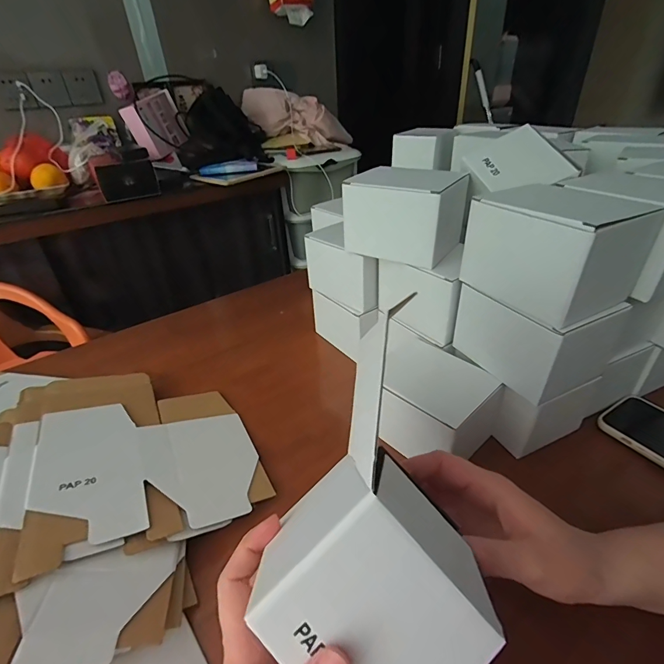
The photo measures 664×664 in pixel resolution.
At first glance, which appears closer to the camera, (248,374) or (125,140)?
(248,374)

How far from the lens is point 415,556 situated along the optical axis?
0.176m

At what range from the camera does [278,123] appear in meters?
1.351

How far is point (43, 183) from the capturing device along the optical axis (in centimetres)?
100.7

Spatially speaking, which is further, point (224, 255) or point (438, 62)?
point (438, 62)

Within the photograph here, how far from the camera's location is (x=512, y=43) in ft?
6.760

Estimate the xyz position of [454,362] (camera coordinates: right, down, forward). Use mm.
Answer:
(135, 33, 414)

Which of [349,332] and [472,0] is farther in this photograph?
[472,0]

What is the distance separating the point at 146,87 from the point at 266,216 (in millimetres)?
546

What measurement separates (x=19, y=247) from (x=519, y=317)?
1131 millimetres

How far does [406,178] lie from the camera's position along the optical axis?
465mm

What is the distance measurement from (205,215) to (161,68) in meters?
0.533

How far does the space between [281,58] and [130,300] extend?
3.591 ft

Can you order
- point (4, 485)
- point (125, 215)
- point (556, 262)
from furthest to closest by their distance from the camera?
point (125, 215) → point (4, 485) → point (556, 262)

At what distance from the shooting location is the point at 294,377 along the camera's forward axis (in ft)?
1.759

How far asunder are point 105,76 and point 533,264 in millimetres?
1399

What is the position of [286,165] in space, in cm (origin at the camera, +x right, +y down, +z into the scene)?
(-15.3, -55.6, 125.0)

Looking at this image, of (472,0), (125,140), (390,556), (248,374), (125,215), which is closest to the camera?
(390,556)

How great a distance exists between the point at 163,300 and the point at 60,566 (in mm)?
1041

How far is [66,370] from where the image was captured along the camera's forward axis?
0.532m

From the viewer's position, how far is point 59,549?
28.3cm

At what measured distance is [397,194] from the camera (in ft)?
1.283

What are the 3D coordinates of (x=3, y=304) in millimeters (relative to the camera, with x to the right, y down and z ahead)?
(-795, -67, 906)
